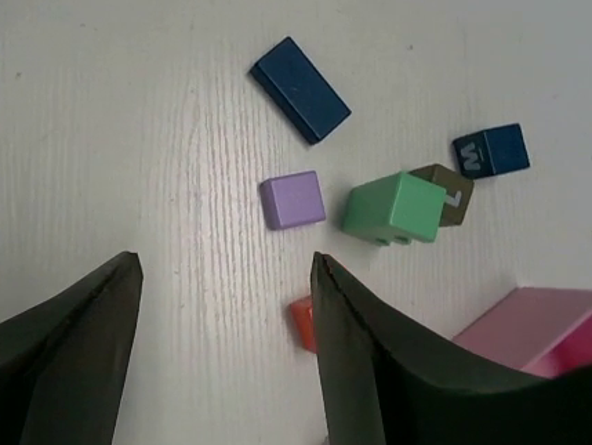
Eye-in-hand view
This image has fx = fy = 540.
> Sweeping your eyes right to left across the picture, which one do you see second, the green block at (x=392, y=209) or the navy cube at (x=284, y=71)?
the navy cube
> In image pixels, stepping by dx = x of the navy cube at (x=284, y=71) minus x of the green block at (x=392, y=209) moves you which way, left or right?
left
